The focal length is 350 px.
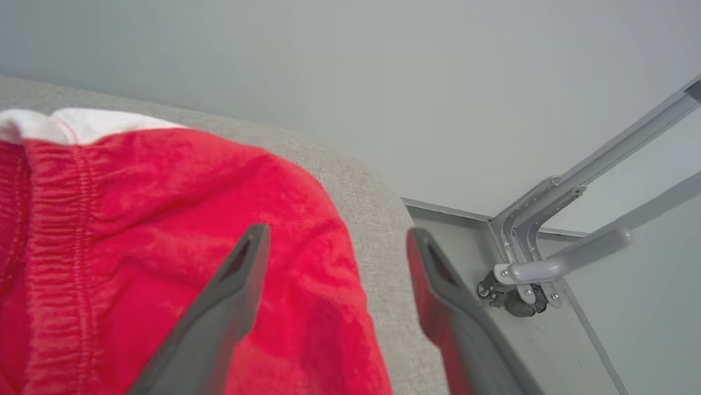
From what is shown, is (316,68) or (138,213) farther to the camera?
(316,68)

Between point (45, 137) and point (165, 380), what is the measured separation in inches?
3.58

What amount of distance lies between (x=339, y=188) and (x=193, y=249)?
4.85 inches

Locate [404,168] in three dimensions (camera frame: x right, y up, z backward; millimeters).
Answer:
(98, 54, -644)

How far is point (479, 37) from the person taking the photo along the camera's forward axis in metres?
0.47

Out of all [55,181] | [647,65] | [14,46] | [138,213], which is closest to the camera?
[55,181]

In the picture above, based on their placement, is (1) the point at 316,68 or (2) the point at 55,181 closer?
(2) the point at 55,181

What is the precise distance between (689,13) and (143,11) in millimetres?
698

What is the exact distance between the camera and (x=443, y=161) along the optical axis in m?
0.65

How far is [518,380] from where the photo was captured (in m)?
0.06

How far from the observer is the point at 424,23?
17.31 inches

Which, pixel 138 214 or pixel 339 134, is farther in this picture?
pixel 339 134

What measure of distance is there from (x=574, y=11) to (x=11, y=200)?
1.903 feet

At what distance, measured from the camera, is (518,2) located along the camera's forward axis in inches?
17.18

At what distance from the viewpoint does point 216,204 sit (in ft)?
0.48

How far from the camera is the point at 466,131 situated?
1.966 feet

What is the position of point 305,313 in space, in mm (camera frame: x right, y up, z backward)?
(-20, -50, -147)

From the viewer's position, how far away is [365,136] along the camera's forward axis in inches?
22.52

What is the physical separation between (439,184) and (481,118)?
166 mm

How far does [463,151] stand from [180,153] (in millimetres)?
573

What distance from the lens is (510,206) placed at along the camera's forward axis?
76.5cm

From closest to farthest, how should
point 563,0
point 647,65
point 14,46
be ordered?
point 14,46
point 563,0
point 647,65

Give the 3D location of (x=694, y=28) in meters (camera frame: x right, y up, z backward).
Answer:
(0.493, 0.242, -0.497)
